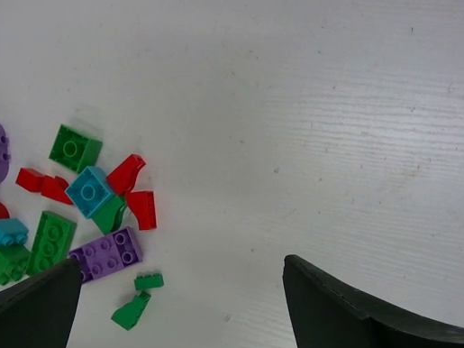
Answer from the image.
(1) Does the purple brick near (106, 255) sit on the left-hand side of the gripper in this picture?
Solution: yes
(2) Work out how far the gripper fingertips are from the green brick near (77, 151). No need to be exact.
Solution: 19 cm
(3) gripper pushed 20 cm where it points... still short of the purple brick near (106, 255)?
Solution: no
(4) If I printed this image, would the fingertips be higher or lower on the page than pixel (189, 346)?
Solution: higher
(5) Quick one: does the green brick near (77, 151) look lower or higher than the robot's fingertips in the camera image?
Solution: higher
